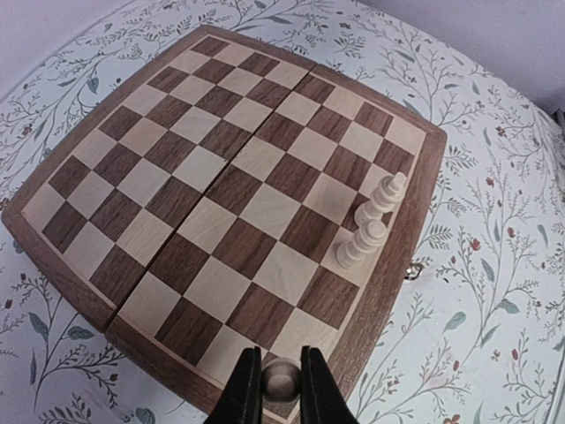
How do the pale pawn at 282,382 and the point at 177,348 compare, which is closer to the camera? pale pawn at 282,382
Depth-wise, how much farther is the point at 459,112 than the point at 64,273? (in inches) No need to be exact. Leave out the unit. 6
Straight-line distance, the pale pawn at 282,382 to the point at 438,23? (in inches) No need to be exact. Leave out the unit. 21
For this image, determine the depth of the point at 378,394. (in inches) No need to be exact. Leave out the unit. 7
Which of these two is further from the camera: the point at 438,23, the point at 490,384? point at 438,23
